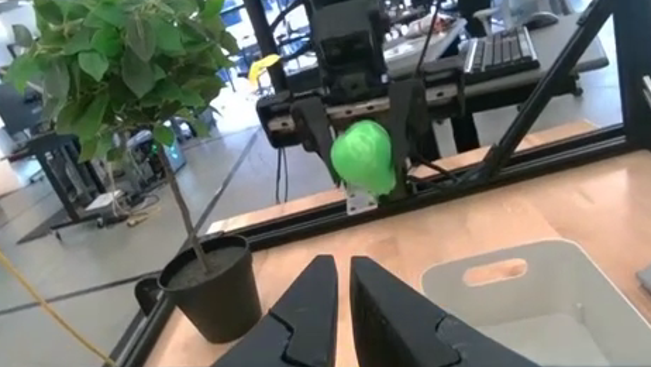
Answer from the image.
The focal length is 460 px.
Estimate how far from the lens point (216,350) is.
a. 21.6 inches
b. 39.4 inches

a. 21.6 inches

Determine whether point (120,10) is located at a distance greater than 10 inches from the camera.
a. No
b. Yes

b. Yes

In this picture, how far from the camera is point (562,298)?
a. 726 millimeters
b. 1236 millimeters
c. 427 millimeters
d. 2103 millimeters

c. 427 millimeters

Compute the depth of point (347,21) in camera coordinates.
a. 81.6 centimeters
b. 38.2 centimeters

b. 38.2 centimeters

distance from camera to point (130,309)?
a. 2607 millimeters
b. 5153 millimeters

a. 2607 millimeters

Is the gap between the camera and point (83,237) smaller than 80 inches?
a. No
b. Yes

a. No

